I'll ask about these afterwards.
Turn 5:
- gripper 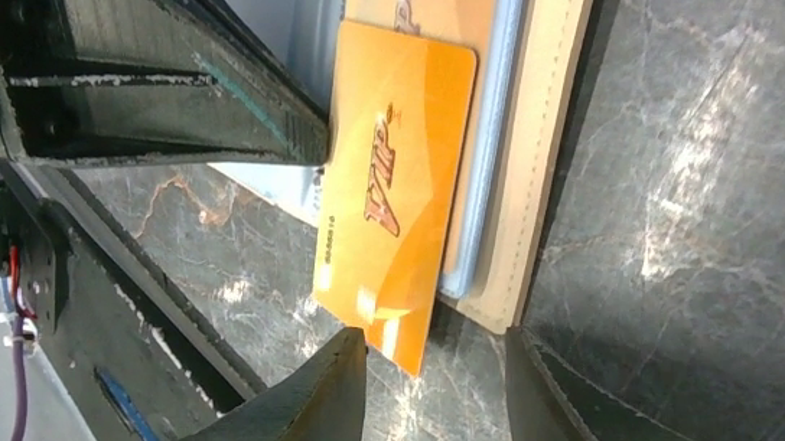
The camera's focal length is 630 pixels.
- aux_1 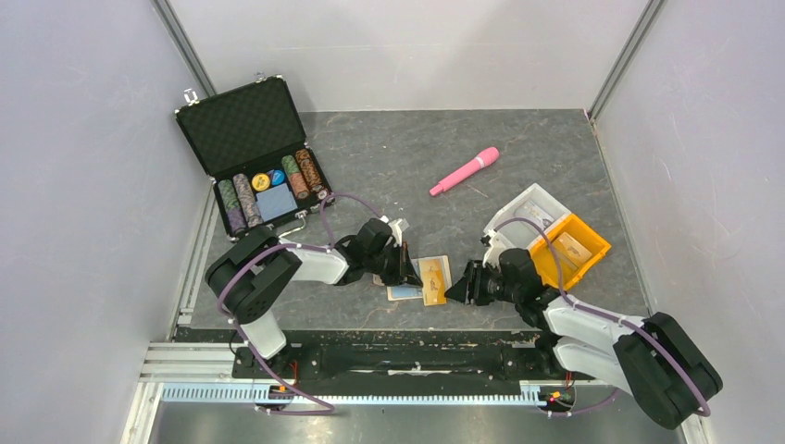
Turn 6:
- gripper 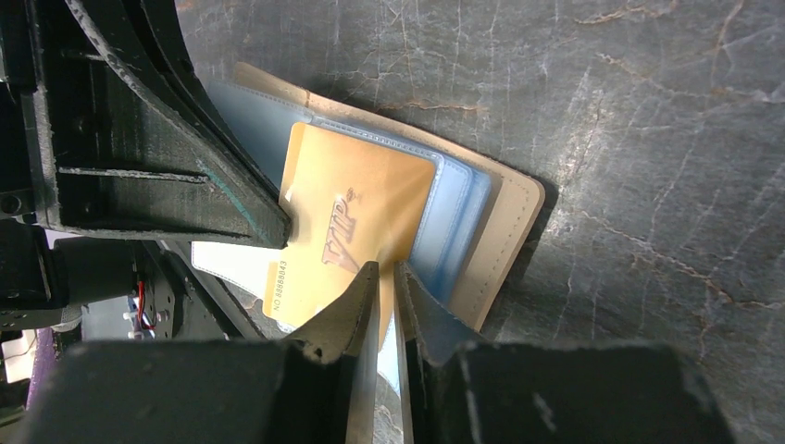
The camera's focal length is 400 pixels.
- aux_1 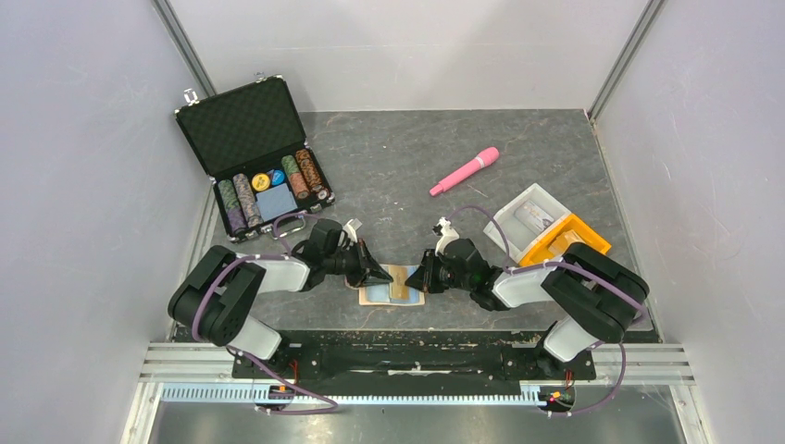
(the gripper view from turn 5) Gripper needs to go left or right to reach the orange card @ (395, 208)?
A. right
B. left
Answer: B
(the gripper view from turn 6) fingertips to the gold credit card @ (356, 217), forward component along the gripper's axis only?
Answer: 1.2cm
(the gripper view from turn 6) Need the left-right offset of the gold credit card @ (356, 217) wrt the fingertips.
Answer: 1.1cm left
